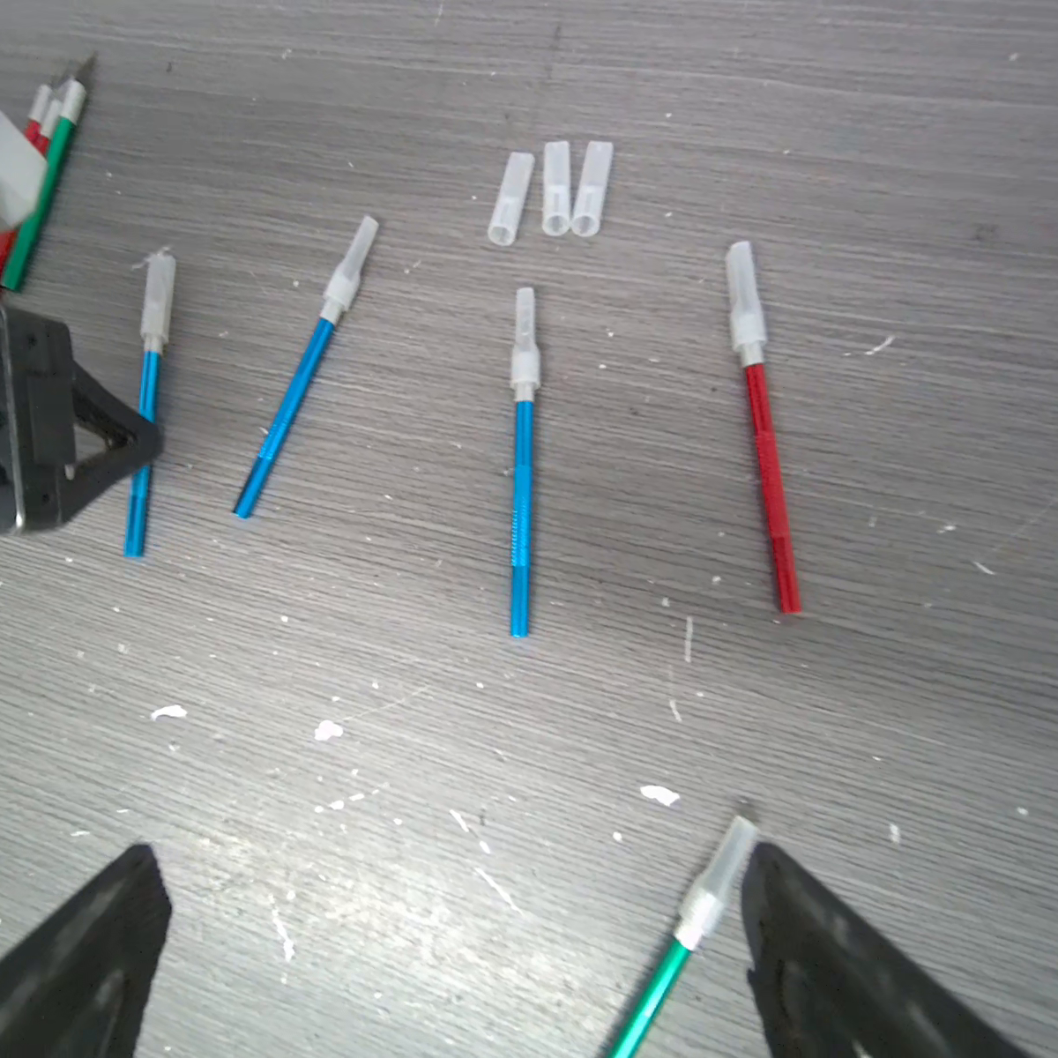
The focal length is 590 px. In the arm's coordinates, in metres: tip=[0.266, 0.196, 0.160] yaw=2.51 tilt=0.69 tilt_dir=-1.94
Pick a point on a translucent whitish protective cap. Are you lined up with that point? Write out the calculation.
Translucent whitish protective cap: at (518, 174)
Going straight down, the gripper lands at: (541, 745)
Gap right in the image ~ -0.006 m
Gap up in the image ~ 0.241 m
Image right, in the arm's axes = (cos(yaw), sin(yaw)) = (cos(2.51), sin(2.51)) = (-0.807, 0.590)
Image up, in the arm's axes = (-sin(yaw), cos(yaw)) = (-0.590, -0.807)
Move = gap right * image right + gap up * image up = -0.006 * (-0.807, 0.590) + 0.241 * (-0.590, -0.807) = (-0.137, -0.198) m
Goal = tip + move = (0.266, 0.196) + (-0.137, -0.198) = (0.129, -0.002) m
Length of the move = sqrt((-0.137)**2 + (-0.198)**2) = 0.241 m
Lined up (within 0.02 m)? 0.241 >= 0.02, so no
